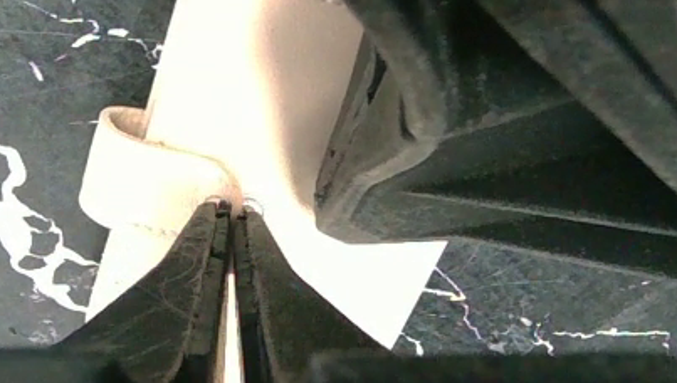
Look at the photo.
Input: Does pixel (37, 281) or pixel (519, 66) sit farther from the camera? Answer in a sentence.
Output: Pixel (37, 281) sits farther back.
Input: Kindly provide the distance between pixel (170, 209) and pixel (37, 281). Tell me briefly.
Output: Close to 5.1 centimeters.
Input: How far does pixel (429, 340) lie from the point of view of this shot? Answer in a sentence.
Output: Pixel (429, 340) sits about 21.2 centimeters away.
Input: Guess how far pixel (528, 146) is from the lens. Answer in a sentence.
Output: The depth is 10.0 centimeters.
Input: What is the depth value of pixel (170, 209)? Tell me briefly.
Output: Roughly 14.8 centimeters.
Input: Find the distance between pixel (429, 340) and pixel (593, 380). Tell me briefly.
Output: approx 18.0 centimeters
Input: Not the pixel distance, the real one: how far is pixel (267, 247) from pixel (519, 66)? Answer in a sentence.
Output: It comes to 5.8 centimeters.
